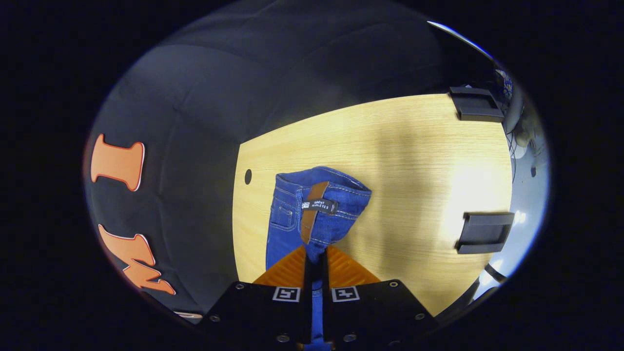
distance from camera to the spot at (354, 290)? No need to be exact. Use a full sentence. The estimated depth of the spot at (354, 290) from the camera is 6 cm.
I want to know how far the spot at (437, 122) is from the spot at (329, 281). No need to be exact. Use a full sentence. The vector from the spot at (437, 122) to the spot at (329, 281) has a length of 25 cm.
Say how far the spot at (331, 123) is from the spot at (354, 290). No need to be exact. Use a full sentence. distance from the spot at (331, 123) to the spot at (354, 290) is roughly 30 cm
depth from camera for the spot at (437, 122)
No need to be exact. Use a full sentence. The scene depth at the spot at (437, 122) is 16 cm.
Say whether the spot at (329, 281) sits closer to the lens than the spot at (331, 123) does. Yes or no? yes
Camera-to-spot at (233, 200) range? No need to be exact. Use a full sentence. From the lens, the spot at (233, 200) is about 56 cm away.
At what distance from the camera does the spot at (275, 166) appear? No need to be exact. Use a full sentence. The photo places the spot at (275, 166) at a depth of 39 cm.
What's the range from the camera to the spot at (216, 131)? No need to be exact. Use a full sentence. Along the camera's viewing axis, the spot at (216, 131) is 47 cm out.
